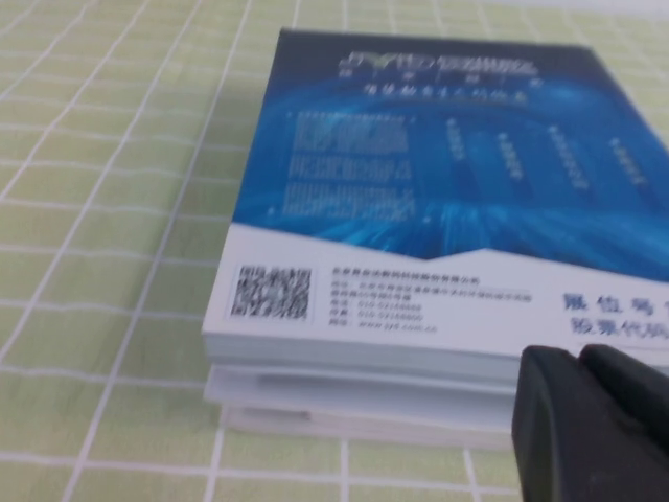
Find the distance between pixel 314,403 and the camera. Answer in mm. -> It's about 240 millimeters away.
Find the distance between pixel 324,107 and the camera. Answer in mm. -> It's about 349 millimeters away.
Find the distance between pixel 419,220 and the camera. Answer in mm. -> It's about 270 millimeters away.
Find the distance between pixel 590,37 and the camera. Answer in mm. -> It's about 650 millimeters away.
